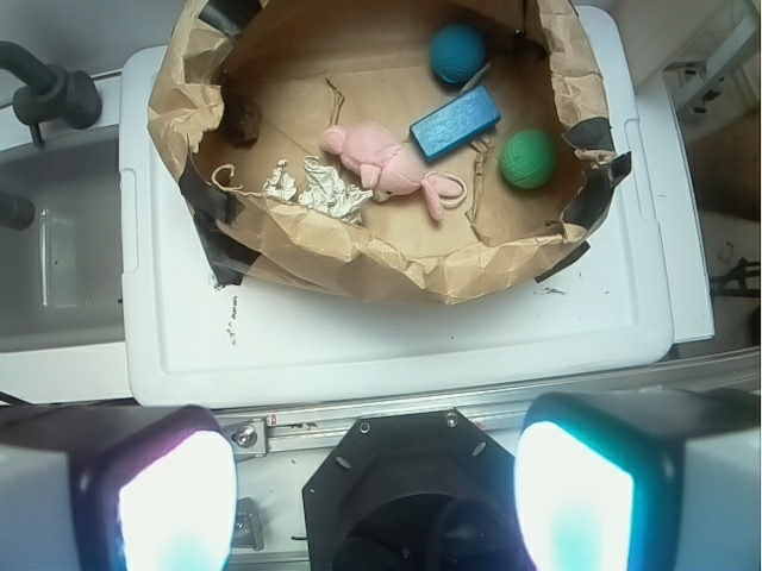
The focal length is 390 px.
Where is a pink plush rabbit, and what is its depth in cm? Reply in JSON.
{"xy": [379, 161], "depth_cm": 29.3}
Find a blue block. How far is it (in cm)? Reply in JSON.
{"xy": [455, 123], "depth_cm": 29.4}
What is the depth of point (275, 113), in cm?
31.2
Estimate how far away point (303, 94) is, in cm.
31.4
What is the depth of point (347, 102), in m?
0.314
